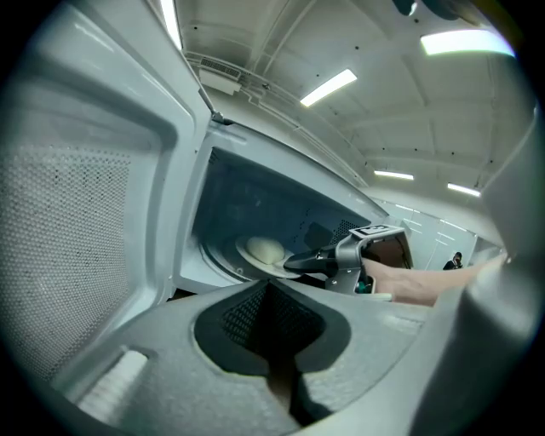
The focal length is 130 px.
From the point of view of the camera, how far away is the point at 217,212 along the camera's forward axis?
0.40 meters

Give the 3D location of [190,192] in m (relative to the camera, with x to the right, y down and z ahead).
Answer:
(-0.090, -0.027, 0.127)

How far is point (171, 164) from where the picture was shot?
7.9 centimetres

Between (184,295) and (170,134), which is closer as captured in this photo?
(170,134)

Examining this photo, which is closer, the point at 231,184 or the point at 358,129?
the point at 231,184

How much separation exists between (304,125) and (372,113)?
1.68 meters

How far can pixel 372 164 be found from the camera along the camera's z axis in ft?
11.46

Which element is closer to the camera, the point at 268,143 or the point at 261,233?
the point at 268,143

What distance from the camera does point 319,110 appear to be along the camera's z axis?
2.59m

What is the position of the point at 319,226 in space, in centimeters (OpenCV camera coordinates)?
(13.6, 2.8, 35.2)

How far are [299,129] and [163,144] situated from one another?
3.68 m

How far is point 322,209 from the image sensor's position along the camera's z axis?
36.5 cm

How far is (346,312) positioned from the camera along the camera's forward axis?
0.05m

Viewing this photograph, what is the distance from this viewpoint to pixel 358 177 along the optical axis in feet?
12.69

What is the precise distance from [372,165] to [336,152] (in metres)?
1.56

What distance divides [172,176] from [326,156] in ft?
13.64

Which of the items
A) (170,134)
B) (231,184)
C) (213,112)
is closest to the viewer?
(170,134)

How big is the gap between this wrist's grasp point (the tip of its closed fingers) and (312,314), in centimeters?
5.4

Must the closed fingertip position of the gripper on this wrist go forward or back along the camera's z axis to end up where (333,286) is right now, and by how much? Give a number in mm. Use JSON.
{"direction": "forward", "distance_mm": 22}

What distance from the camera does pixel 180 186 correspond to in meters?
0.10

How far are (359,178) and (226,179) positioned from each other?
493.3 centimetres

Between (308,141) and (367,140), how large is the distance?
5.765ft

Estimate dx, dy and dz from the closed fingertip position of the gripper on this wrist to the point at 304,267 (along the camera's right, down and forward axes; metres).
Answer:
(0.045, 0.029, 0.087)

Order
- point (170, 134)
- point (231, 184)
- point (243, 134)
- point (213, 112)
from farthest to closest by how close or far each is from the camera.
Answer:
point (231, 184) > point (243, 134) > point (213, 112) > point (170, 134)

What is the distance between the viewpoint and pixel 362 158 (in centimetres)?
351.7

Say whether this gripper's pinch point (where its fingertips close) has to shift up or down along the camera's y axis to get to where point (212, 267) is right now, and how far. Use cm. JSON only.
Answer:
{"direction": "down", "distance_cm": 3.4}

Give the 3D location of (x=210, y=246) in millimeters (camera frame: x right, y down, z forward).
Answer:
(-125, 61, 246)
